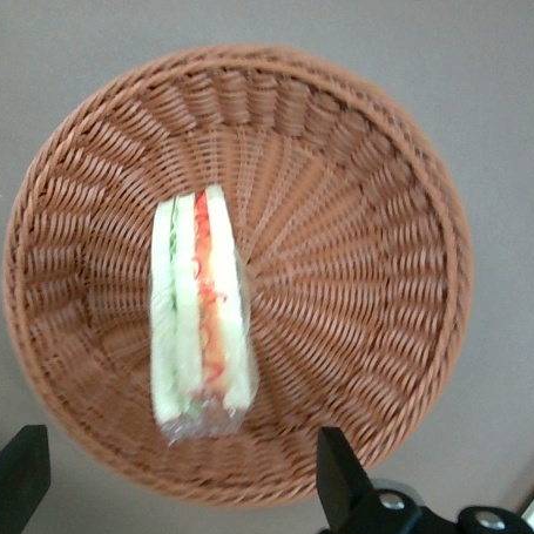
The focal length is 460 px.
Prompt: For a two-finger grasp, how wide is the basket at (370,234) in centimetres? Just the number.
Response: 28.9

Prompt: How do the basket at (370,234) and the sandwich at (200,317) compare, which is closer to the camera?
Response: sandwich

